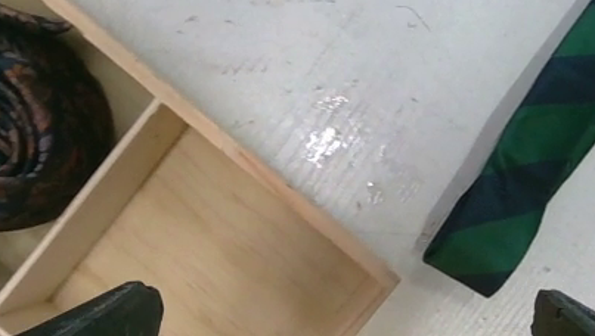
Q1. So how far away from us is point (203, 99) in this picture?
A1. 30.3 cm

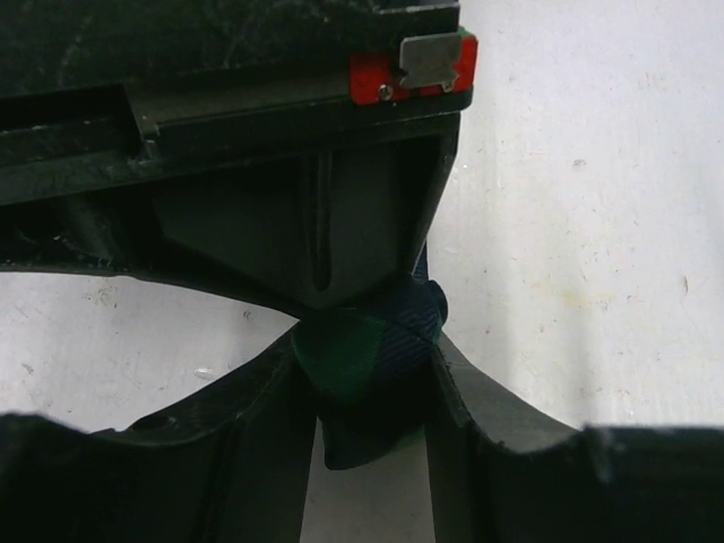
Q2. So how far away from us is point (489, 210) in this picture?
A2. 17.1 cm

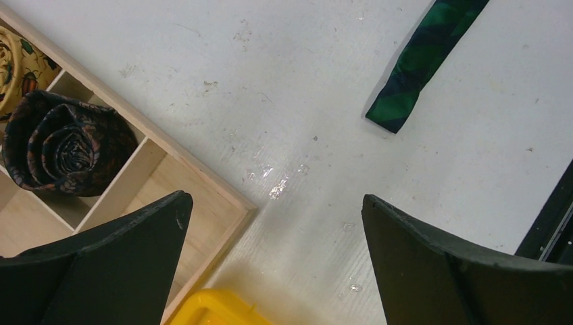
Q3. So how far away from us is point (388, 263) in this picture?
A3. 11.0 cm

